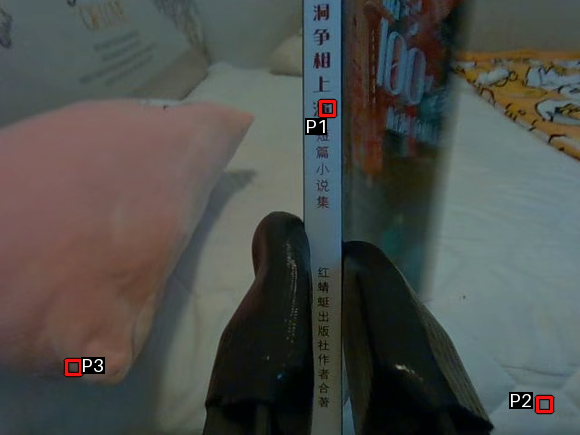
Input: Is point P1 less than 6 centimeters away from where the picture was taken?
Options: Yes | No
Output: No
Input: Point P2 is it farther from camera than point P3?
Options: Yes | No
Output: Yes
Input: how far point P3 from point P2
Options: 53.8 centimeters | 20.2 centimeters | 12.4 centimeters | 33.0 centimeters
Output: 33.0 centimeters
